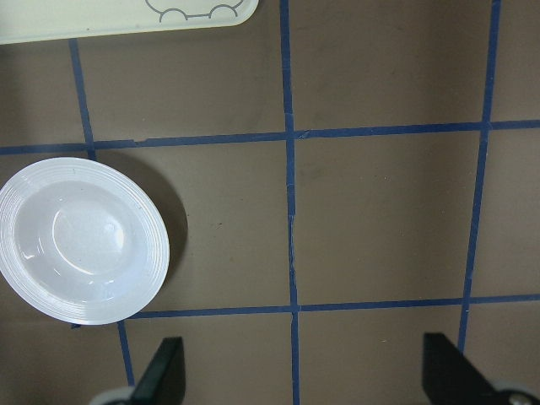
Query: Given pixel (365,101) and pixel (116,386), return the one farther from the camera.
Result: pixel (116,386)
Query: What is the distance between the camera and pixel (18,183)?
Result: 18.1 inches
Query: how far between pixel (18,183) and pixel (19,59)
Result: 5.7 inches
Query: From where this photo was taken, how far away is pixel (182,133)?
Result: 18.8 inches
